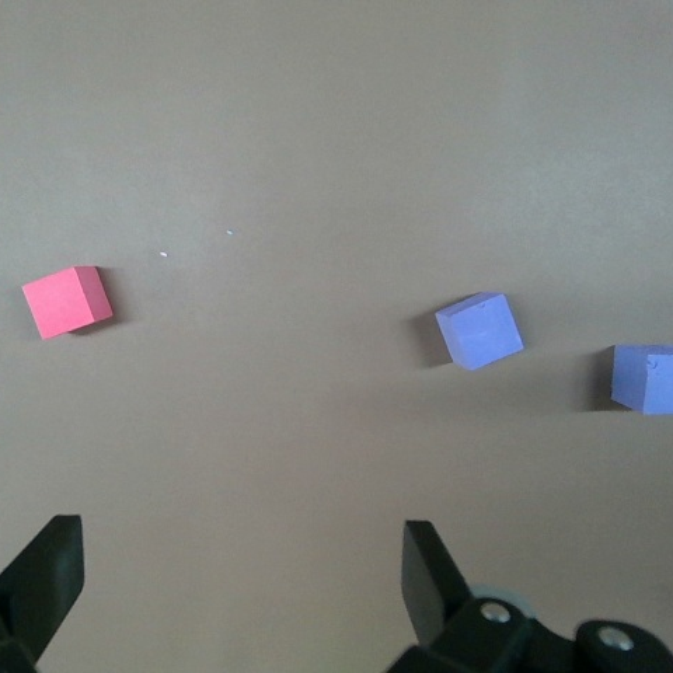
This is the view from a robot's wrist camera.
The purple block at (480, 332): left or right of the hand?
right
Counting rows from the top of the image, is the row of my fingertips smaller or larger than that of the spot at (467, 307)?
larger
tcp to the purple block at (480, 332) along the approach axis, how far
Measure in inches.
15.1
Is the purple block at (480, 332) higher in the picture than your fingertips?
yes
